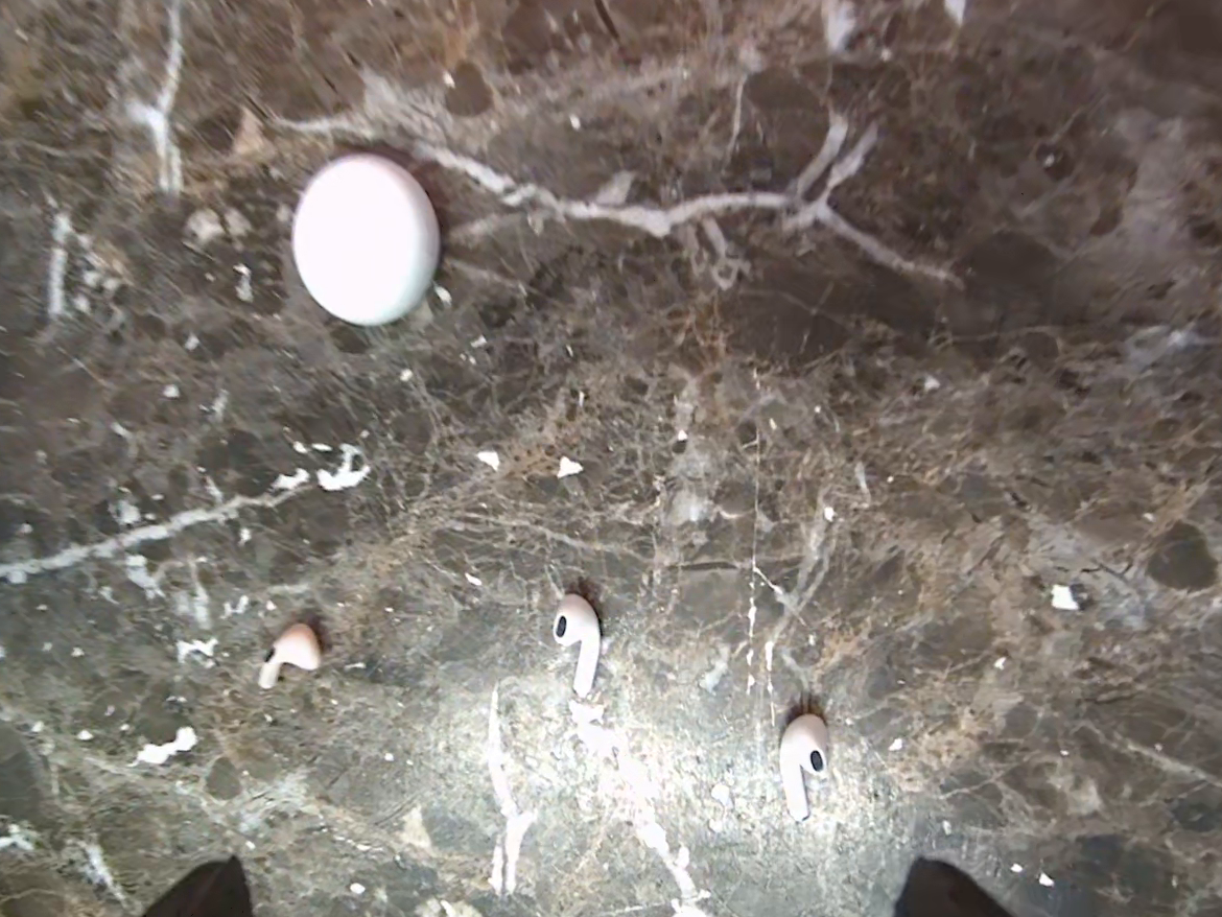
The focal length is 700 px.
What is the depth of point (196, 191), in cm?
26.1
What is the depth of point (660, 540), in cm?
22.8
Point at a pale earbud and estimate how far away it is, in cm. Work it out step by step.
Location: (801, 748)
Opposite edges: (797, 819), (805, 715)
Apparent size = sqrt((805 - 797)**2 + (819 - 715)**2) = 104 px
Real size ~ 3.2 cm
Depth = focal length * real size / apparent size = 700 * 3.2 / 104 = 21.5 cm
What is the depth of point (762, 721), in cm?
22.5
